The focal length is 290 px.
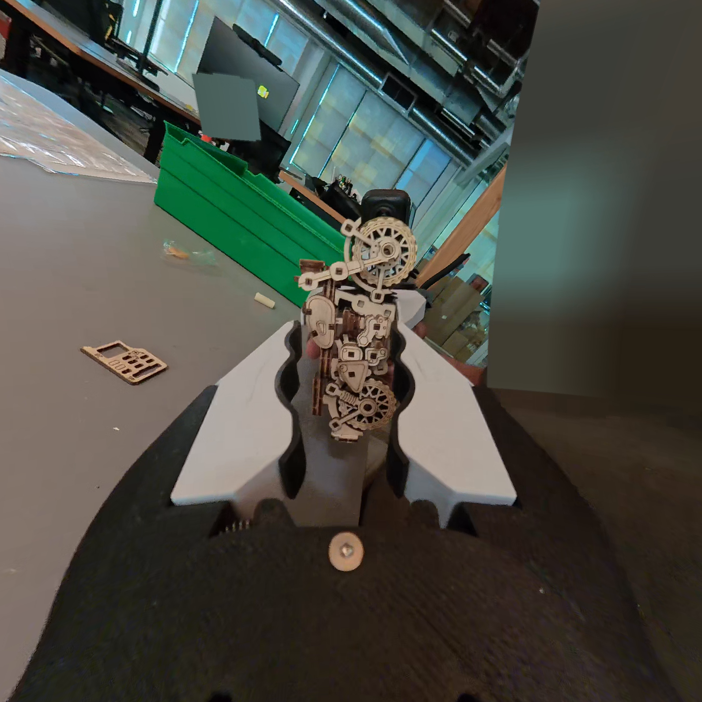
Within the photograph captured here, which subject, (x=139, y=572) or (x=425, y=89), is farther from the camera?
(x=425, y=89)

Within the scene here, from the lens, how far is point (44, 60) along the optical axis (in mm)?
2632

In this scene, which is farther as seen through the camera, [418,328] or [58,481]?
[418,328]

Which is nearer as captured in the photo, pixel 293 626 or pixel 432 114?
pixel 293 626

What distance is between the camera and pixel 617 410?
0.622 ft

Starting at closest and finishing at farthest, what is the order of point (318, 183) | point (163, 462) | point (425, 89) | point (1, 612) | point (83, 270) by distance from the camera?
point (163, 462), point (1, 612), point (83, 270), point (318, 183), point (425, 89)

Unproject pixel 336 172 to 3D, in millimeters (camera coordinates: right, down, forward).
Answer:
(-122, -1468, 2425)

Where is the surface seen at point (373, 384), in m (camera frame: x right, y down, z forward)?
(0.013, 0.019, 0.165)

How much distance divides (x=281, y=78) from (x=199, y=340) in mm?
6226

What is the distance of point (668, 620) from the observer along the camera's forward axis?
0.369 ft

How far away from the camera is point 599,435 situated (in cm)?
19.1

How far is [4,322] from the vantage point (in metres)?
0.17

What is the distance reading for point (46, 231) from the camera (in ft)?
0.80

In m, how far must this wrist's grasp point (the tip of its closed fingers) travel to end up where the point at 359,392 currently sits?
0.04

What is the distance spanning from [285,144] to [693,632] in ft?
11.36

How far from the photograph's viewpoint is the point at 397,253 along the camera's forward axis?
14.3cm

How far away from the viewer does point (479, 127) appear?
411.9 cm

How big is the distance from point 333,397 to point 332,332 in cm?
4.1

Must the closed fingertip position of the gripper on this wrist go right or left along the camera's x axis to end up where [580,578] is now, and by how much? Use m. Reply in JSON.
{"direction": "right", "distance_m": 0.039}

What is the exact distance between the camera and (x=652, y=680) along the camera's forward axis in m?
0.04

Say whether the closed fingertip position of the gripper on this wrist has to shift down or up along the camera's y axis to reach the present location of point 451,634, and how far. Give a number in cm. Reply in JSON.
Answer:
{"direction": "down", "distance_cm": 5.4}

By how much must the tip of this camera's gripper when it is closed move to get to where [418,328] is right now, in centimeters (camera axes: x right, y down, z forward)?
(6.1, -0.6, 11.3)

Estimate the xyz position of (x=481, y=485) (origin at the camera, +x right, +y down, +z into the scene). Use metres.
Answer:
(0.029, 0.030, 0.065)

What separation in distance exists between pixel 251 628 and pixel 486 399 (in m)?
0.07

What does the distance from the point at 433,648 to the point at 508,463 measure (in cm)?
4.1

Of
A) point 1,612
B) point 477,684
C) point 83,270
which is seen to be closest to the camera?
point 477,684

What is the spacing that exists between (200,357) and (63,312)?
0.09 metres
